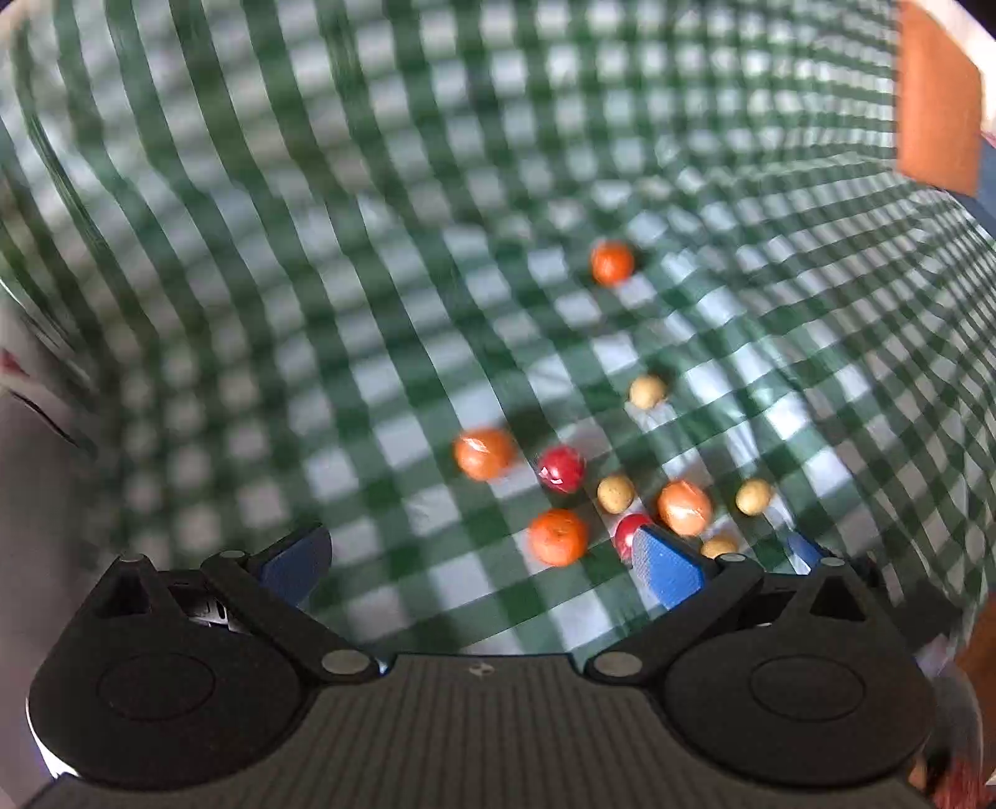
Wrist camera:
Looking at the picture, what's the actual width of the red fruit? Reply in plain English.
It's about 33 millimeters across.
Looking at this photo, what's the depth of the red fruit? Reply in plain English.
It's roughly 298 millimeters from the lens.
